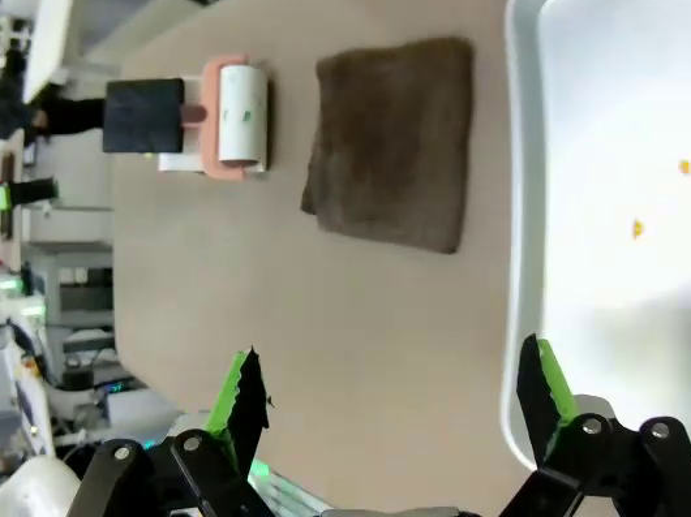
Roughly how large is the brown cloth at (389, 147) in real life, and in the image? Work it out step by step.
Actual size ≈ 16.3 cm
Opposite edges: (379, 240), (400, 47)
Apparent size = √((400 − 379)² + (240 − 47)²) = 194 px
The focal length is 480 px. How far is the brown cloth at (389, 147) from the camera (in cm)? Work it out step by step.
Distance = focal length × actual size / apparent size = 480 × 16.3 / 194 = 40.3 cm
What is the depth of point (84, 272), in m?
2.077
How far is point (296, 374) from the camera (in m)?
0.474
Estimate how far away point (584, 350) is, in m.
0.265
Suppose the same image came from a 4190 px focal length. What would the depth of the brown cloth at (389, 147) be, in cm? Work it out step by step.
Distance = focal length × actual size / apparent size = 4190 × 16.3 / 194 = 352.0 cm
